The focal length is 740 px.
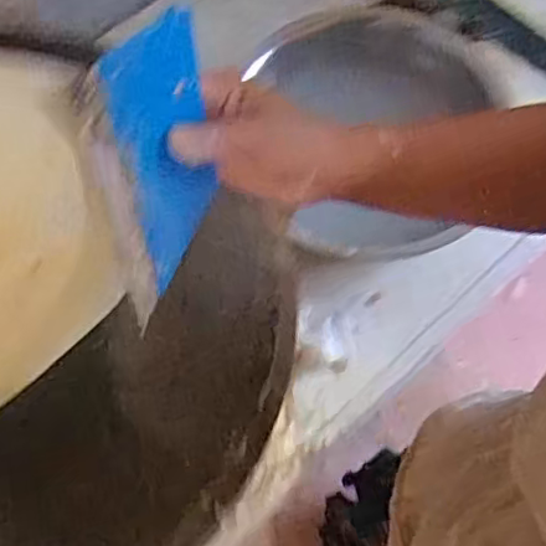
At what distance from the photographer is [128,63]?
344mm

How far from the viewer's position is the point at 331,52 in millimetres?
910

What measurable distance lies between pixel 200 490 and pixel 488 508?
20.3 cm

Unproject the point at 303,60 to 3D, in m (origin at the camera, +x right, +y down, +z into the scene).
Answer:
(0.037, -0.261, 0.901)

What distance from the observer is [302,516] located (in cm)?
130.8

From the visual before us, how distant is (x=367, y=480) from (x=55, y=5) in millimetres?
879

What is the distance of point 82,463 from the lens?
0.547 m

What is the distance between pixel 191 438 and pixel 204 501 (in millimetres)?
46

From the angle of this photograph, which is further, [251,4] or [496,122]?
[251,4]

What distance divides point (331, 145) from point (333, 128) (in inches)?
0.41

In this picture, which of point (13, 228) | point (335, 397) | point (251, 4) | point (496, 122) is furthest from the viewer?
point (251, 4)

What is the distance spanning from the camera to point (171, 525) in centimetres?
54.3

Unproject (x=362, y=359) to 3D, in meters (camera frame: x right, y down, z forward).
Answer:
(0.106, 0.102, 0.886)

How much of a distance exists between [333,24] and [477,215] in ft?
1.669

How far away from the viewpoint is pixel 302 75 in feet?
2.957

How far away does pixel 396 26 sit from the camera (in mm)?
928

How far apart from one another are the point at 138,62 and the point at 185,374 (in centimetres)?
28.4

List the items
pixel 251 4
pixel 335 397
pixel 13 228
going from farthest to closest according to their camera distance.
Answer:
pixel 251 4, pixel 335 397, pixel 13 228

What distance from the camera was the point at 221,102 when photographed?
433mm

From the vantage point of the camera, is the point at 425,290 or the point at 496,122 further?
the point at 425,290

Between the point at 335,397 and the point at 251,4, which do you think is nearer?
the point at 335,397

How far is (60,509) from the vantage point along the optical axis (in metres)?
0.536

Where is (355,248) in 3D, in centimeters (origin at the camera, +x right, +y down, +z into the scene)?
(8.9, -2.6, 79.9)
